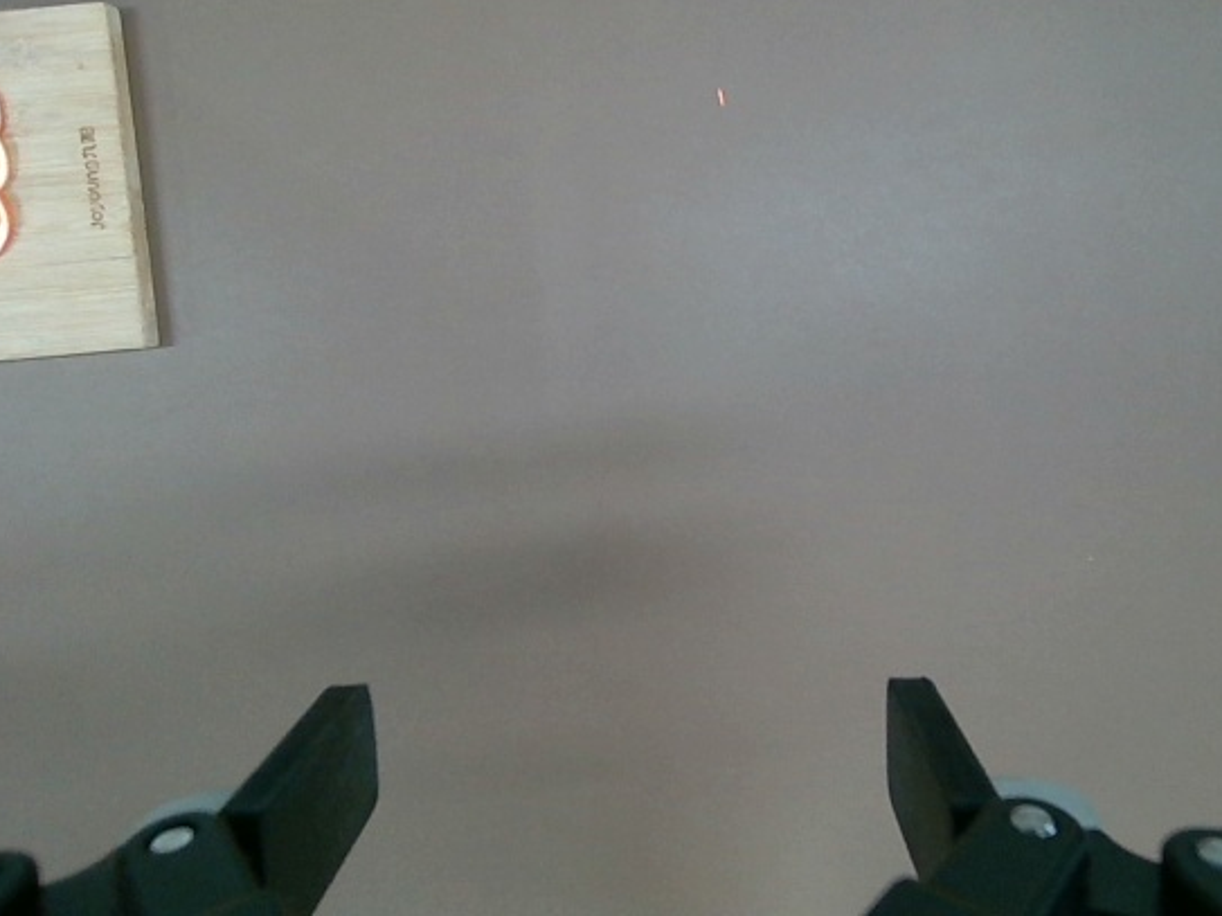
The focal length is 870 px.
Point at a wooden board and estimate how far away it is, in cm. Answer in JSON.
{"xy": [70, 286], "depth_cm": 60.2}
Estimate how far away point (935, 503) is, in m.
0.610
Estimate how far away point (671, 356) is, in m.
0.609
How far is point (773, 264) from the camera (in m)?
0.603
